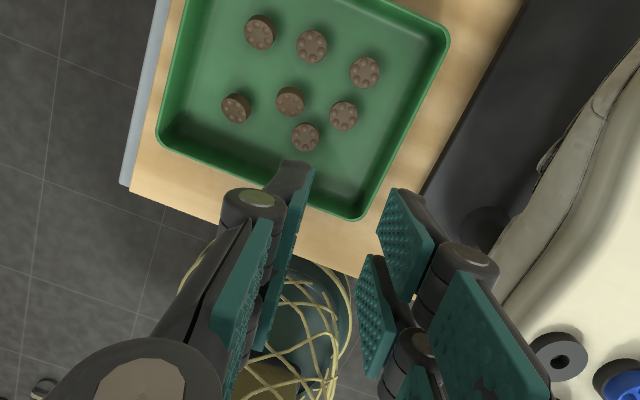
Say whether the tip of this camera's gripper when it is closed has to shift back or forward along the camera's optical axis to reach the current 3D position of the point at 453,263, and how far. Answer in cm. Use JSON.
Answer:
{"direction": "back", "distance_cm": 4.2}

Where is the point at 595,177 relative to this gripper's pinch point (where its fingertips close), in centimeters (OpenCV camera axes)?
(11.9, -3.0, 3.3)

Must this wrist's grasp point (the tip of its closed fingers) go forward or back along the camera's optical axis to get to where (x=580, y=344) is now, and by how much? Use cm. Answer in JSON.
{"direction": "forward", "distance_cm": 3.4}

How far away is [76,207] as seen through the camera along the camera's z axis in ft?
3.894

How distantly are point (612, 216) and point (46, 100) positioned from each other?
135.1 centimetres

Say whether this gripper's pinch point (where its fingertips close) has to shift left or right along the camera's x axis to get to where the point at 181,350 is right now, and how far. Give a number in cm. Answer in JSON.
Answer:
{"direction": "left", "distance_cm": 2.2}

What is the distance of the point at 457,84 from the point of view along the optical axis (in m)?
0.271

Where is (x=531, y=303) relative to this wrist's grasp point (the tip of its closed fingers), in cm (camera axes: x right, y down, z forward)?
(9.8, 3.1, 4.7)

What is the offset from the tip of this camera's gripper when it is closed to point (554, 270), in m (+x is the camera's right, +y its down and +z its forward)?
(0.107, 0.014, 0.042)

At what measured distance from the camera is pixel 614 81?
164mm

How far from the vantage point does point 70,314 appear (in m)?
1.348

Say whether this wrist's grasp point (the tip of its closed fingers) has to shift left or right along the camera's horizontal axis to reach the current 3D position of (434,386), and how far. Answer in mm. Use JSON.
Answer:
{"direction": "right", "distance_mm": 23}

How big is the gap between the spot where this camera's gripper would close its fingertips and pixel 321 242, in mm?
198

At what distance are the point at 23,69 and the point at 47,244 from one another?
22.94 inches

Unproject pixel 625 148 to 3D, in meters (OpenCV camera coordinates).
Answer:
(0.125, -0.021, 0.145)

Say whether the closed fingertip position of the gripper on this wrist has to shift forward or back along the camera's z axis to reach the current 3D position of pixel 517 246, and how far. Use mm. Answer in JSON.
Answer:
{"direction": "forward", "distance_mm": 81}

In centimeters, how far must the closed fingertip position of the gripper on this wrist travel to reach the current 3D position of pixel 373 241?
19.9

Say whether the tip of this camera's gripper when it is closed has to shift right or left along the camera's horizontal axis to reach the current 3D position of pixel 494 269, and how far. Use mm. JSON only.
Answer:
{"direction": "right", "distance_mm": 37}

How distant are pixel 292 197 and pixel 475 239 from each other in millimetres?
234

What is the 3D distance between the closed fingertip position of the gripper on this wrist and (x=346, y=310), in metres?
1.013
